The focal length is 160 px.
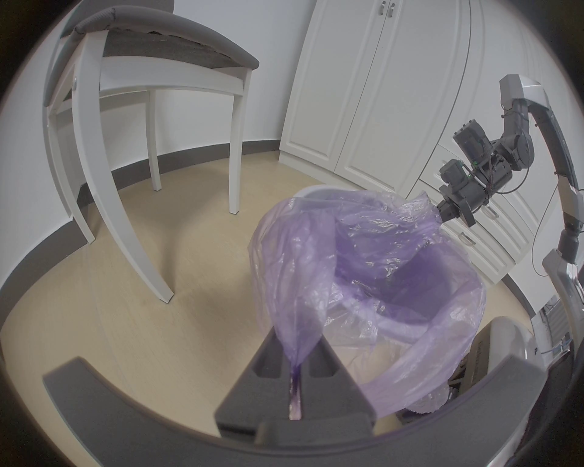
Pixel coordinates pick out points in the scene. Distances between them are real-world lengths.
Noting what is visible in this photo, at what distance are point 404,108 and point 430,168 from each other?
0.289 m

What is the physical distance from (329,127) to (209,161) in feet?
2.254

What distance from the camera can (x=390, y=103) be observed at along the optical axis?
0.496 metres

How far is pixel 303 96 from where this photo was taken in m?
0.686

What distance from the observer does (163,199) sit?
1.571ft

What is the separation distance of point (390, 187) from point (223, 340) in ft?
2.850

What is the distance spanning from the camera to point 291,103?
2.425 ft

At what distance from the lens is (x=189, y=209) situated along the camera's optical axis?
0.474 metres

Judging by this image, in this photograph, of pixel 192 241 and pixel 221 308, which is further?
pixel 192 241

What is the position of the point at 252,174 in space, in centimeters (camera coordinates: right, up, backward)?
(-20.2, 30.7, -77.7)

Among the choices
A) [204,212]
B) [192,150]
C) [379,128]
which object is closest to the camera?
[204,212]

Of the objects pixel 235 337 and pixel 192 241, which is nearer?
pixel 235 337

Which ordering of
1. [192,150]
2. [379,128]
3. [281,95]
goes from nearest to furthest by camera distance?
[379,128] → [192,150] → [281,95]

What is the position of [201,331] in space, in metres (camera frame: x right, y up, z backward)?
(-0.170, -0.184, -0.241)

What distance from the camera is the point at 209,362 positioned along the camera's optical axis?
207 mm

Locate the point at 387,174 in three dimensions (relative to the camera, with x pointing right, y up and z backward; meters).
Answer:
(0.466, 0.285, -0.664)

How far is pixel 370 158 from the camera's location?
67.4cm

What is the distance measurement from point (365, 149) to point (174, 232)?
33.53 inches

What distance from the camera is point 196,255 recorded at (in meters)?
0.362

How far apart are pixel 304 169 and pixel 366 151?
37.8 centimetres

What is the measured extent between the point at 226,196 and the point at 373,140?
0.708m

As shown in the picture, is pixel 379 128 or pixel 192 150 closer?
pixel 379 128

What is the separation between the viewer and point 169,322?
23.2cm
